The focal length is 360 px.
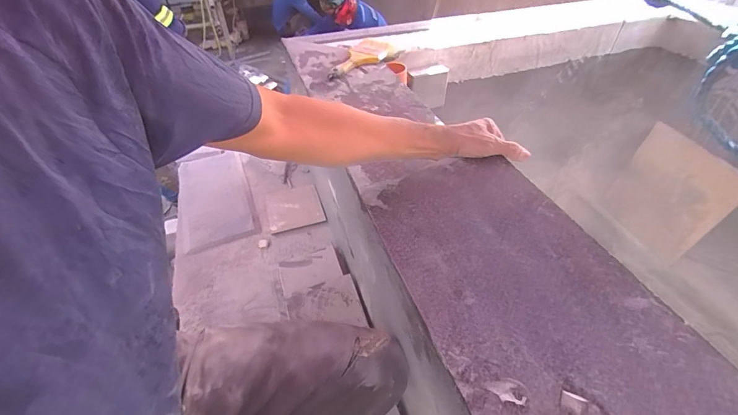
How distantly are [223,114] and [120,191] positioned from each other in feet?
0.374

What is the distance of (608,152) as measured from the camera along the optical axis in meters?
1.429

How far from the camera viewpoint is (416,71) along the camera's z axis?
1075 millimetres

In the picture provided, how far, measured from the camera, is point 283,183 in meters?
1.291

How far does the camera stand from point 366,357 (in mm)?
505

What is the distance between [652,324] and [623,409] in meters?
0.090

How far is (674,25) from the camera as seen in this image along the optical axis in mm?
1243

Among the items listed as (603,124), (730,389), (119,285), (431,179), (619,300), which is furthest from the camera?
(603,124)

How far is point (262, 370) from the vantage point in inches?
17.96

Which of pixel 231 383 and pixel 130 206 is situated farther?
pixel 231 383

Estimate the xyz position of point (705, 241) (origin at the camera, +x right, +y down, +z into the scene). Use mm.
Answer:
(1325, 133, 1400)

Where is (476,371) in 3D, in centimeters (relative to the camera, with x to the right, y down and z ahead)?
(10.6, 16.2, 35.2)

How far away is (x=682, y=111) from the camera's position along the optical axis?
3.838ft

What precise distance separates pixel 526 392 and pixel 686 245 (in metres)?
1.617

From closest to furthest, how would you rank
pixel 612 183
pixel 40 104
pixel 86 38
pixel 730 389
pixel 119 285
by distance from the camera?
pixel 40 104 < pixel 86 38 < pixel 119 285 < pixel 730 389 < pixel 612 183

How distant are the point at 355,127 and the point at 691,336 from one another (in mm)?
410

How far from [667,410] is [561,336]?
9.2 cm

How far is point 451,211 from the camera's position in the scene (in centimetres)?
49.2

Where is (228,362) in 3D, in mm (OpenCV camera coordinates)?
(-177, 194, 447)

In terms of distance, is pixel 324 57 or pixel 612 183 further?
pixel 612 183

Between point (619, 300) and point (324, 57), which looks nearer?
point (619, 300)

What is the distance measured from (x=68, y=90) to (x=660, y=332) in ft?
1.650

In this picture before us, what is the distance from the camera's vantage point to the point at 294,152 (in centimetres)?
43.8
